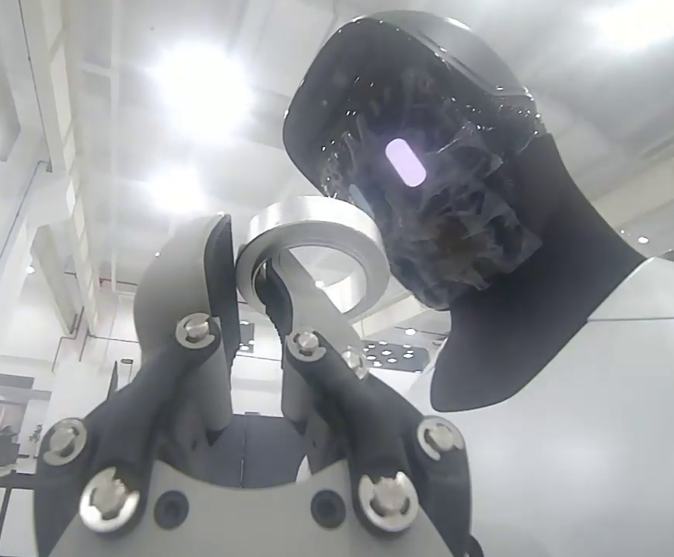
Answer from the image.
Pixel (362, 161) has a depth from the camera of 28.2 cm.
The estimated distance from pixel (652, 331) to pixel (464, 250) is 10.1 cm.
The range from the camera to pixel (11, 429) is 532.3 cm.
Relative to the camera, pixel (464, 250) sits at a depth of 26.3 cm.
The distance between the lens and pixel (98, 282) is 730.2 cm.
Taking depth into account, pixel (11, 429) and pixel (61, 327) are 192.9 cm apart.
